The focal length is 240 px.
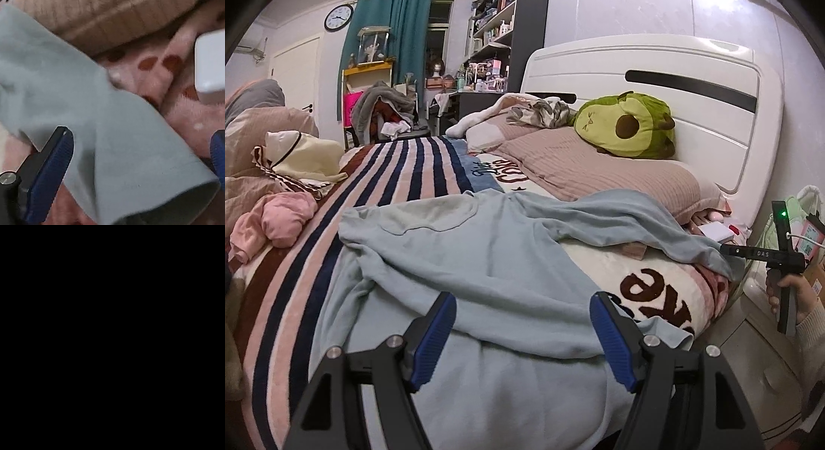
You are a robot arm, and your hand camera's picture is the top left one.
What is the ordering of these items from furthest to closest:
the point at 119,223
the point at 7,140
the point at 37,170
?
the point at 7,140 → the point at 119,223 → the point at 37,170

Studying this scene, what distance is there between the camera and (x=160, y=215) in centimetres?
11.3

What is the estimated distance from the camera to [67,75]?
188mm

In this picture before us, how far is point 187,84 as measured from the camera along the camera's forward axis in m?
0.171

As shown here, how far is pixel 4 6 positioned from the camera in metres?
0.232

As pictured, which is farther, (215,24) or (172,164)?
(215,24)

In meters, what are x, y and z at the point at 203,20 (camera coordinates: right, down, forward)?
(0.081, -0.080, 0.191)

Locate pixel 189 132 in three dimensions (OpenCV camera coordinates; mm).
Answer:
(49, 14, 149)

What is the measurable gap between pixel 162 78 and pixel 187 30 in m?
0.059

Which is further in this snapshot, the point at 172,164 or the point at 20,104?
the point at 20,104

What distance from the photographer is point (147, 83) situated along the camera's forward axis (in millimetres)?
169

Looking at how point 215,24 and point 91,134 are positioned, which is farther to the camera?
point 215,24

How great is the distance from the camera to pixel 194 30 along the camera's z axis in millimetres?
189

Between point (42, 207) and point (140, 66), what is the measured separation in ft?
0.495

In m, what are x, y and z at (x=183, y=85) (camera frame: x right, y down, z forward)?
(0.052, -0.019, 0.172)

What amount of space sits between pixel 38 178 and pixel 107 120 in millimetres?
69

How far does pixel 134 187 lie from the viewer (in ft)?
0.362

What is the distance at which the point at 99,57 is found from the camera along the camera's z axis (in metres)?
0.230

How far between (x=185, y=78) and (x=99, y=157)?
9.3 centimetres

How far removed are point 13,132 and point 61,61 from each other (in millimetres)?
74

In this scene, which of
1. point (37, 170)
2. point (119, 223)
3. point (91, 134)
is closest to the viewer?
point (37, 170)

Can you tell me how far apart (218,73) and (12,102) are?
0.164 m

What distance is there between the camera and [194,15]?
0.636 ft
